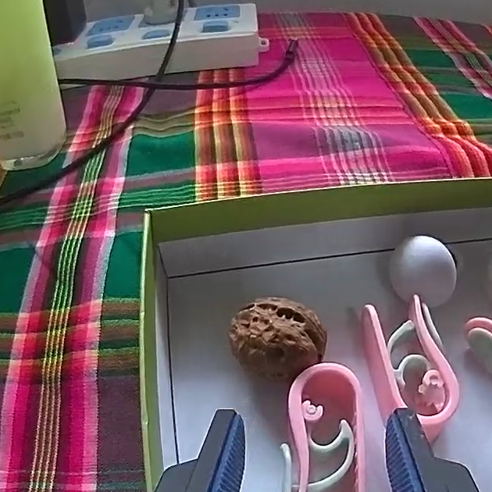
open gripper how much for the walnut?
Probably around 2.8 centimeters.
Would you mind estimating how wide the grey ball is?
2.5 centimeters, roughly.
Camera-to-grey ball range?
Somewhere near 16.1 centimeters.
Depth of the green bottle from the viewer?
Depth: 16.8 centimeters.
